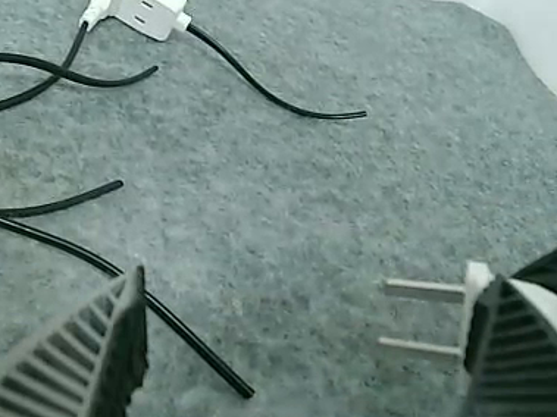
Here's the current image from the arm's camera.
Can you tell how far the point at x=519, y=370 is from the camera in mm?
Answer:
98 millimeters
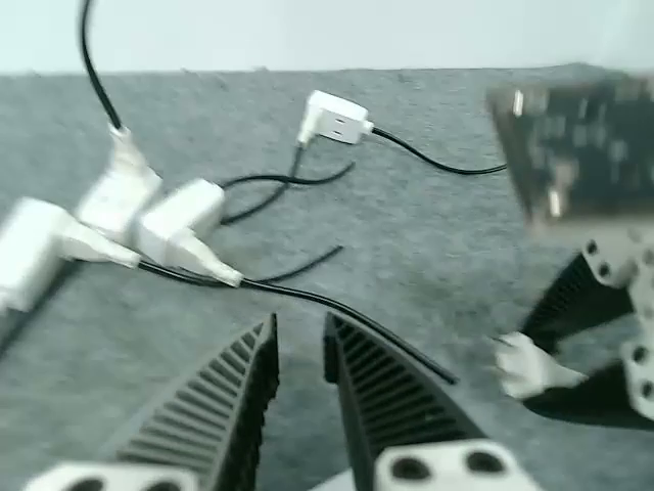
Can you tell how far the point at x=312, y=437 is from the camera in mm?
Answer:
208 millimeters
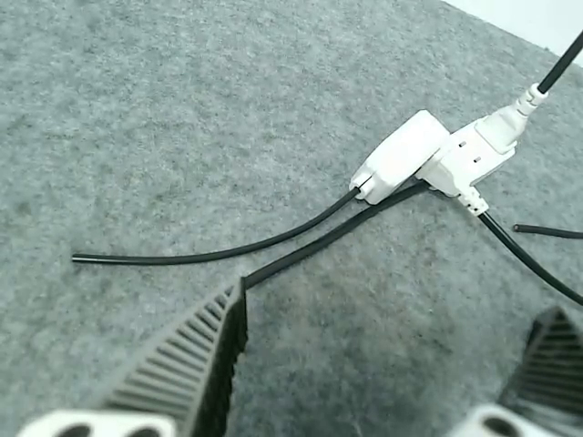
Can you tell how far the point at x=98, y=210 is from the camera in mm?
Answer:
174 millimeters
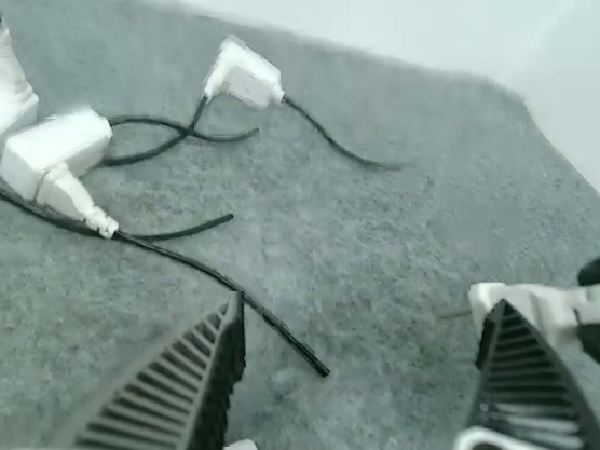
Can you tell how far the point at x=92, y=16 is from the camera in mm?
Answer:
368 millimeters
